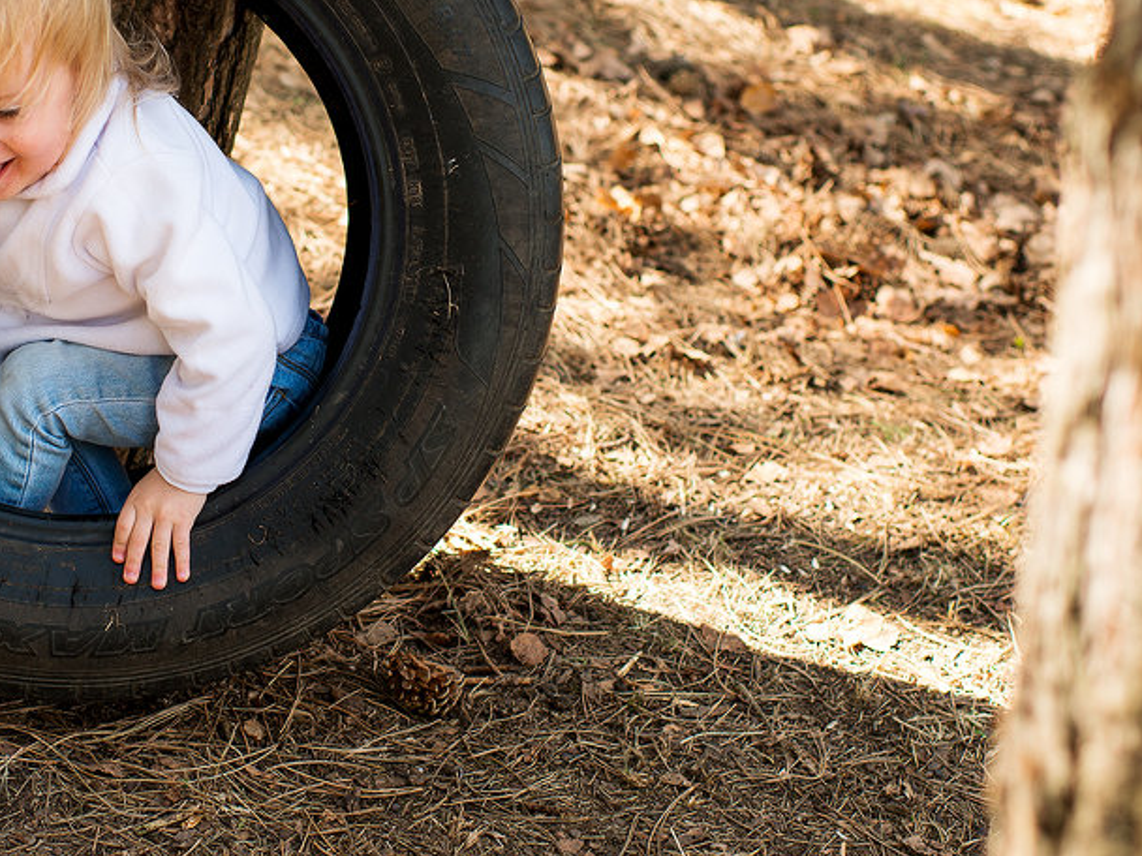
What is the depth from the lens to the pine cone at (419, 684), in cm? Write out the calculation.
Opposite edges: (373, 665), (463, 695)
Physical span parallel to the image plane ~ 17.4 cm
Apparent span = sqrt((463 - 373)**2 + (695 - 665)**2) = 95 px
Focal length ~ 1650 px
Depth = focal length * physical span / apparent span = 1650 * 17.4 / 95 = 302.2 cm
